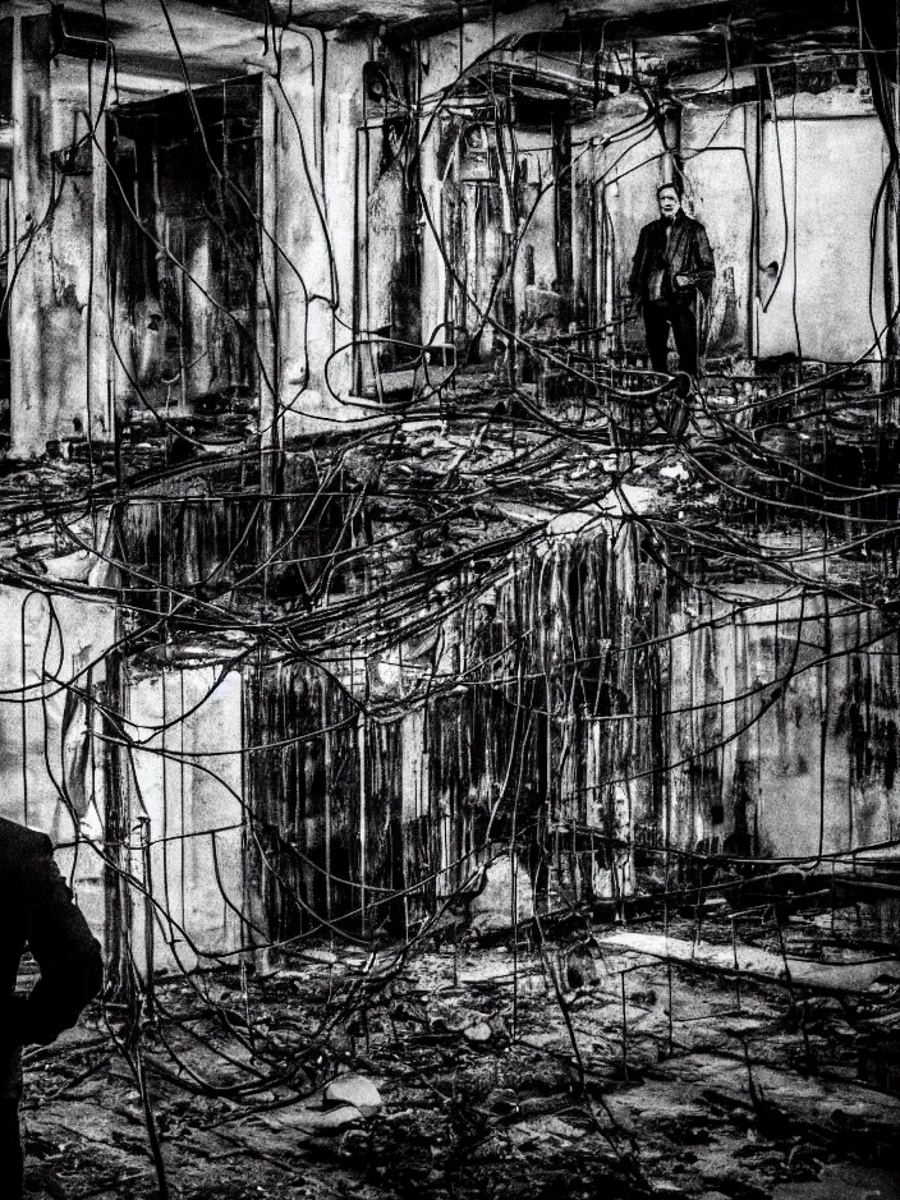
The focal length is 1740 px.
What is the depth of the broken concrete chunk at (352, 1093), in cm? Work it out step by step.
Opposite edges: (328, 1084), (381, 1104)
True span ≈ 24.7 cm
Span in pixels = sqrt((381 - 328)^2 + (1104 - 1084)^2) = 57 px
Depth = focal length * true span / span in pixels = 1740 * 24.7 / 57 = 754.0 cm
